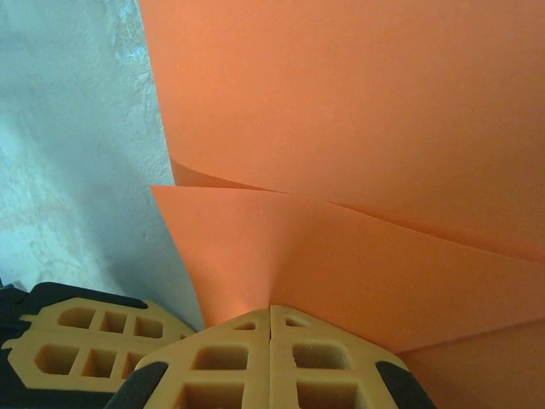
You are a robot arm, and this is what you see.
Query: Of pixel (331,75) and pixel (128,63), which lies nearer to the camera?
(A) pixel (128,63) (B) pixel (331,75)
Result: (B) pixel (331,75)
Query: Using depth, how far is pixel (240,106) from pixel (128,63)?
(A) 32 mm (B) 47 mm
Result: (B) 47 mm
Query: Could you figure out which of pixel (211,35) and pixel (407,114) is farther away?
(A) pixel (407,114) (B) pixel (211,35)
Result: (B) pixel (211,35)
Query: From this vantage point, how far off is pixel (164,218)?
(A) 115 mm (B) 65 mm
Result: (A) 115 mm
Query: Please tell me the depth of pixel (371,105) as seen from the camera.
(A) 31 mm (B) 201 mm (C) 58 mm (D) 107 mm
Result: (C) 58 mm
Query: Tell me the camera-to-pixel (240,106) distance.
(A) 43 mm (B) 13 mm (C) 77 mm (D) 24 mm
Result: (C) 77 mm
